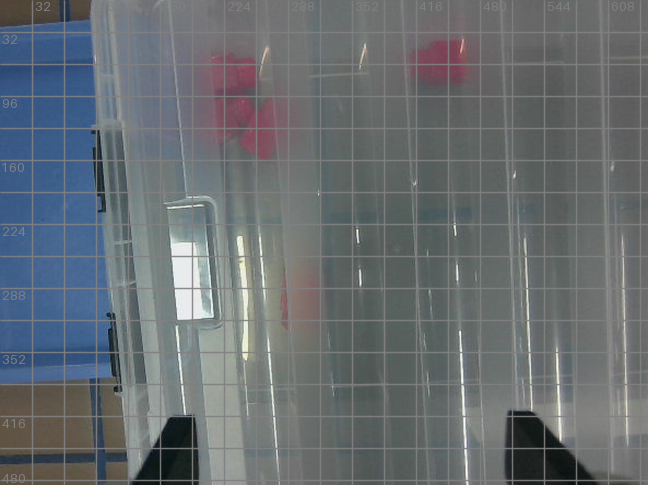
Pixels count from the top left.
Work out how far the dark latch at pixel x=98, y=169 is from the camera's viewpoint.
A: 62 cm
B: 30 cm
B
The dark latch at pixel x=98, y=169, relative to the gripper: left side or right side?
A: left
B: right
A
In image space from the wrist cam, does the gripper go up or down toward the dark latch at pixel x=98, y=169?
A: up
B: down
A
